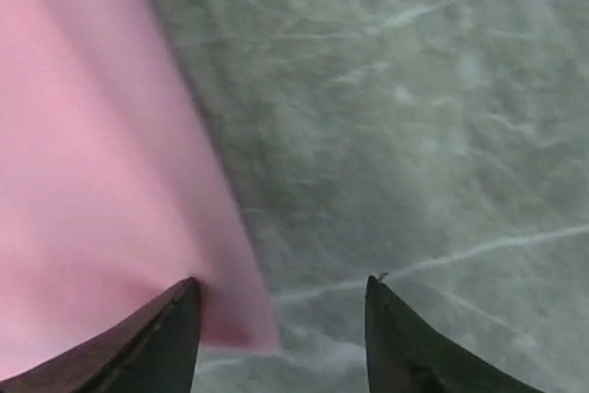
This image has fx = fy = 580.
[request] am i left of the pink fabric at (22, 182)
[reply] No
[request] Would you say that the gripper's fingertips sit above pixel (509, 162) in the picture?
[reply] No
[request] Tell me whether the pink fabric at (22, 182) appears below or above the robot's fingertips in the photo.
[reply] Above
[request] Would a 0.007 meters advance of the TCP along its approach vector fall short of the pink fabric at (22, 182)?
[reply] Yes
